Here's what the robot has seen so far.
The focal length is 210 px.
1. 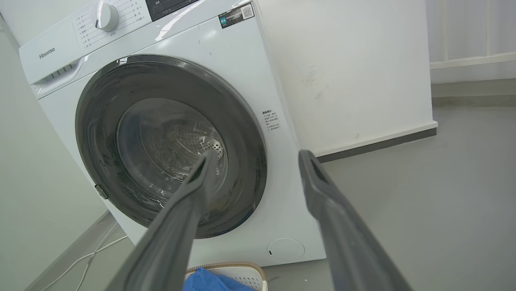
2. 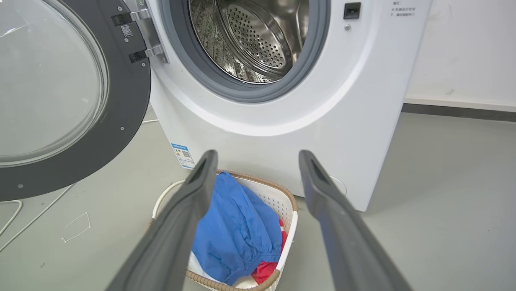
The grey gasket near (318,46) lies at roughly thirty-five centimetres from the camera.
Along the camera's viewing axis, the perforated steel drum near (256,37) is seventy-four centimetres out.
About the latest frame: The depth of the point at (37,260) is fifty-seven centimetres.
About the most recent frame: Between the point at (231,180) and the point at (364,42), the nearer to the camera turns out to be the point at (364,42).
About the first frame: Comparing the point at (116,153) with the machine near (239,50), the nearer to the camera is the machine near (239,50).
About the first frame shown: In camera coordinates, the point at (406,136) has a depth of one hundred five centimetres.
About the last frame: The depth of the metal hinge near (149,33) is forty-five centimetres.
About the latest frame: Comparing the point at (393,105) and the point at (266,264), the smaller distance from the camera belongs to the point at (393,105).
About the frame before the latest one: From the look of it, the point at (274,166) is fifty centimetres from the camera.
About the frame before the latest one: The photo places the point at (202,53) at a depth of forty-one centimetres.
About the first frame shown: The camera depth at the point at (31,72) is forty-seven centimetres.
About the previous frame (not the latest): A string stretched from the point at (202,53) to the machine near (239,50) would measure eight centimetres.
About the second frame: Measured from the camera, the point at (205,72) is forty-nine centimetres away.
